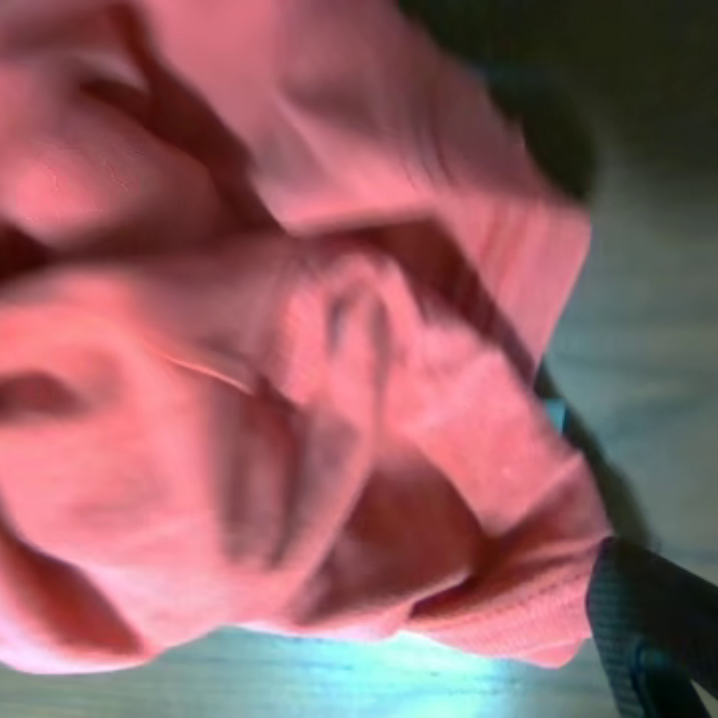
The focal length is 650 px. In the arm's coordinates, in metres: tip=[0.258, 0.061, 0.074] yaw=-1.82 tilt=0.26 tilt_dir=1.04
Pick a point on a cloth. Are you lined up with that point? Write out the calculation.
Cloth: at (114, 338)
Spot straight below the gripper: (328, 428)
Offset right in the image ≈ -0.043 m
Offset up in the image ≈ 0.022 m
Image right, in the arm's axes = (cos(yaw), sin(yaw)) = (cos(-1.82), sin(-1.82)) = (-0.247, -0.969)
Image up, in the arm's axes = (-sin(yaw), cos(yaw)) = (0.969, -0.247)
Move = offset right * image right + offset up * image up = -0.043 * (-0.247, -0.969) + 0.022 * (0.969, -0.247) = (0.032, 0.036) m
Goal = tip + move = (0.258, 0.061) + (0.032, 0.036) = (0.290, 0.097) m
Distance to move = sqrt(0.032^2 + 0.036^2) = 0.048 m
Lined up (within 0.02 m)? 0.048 >= 0.02, so no
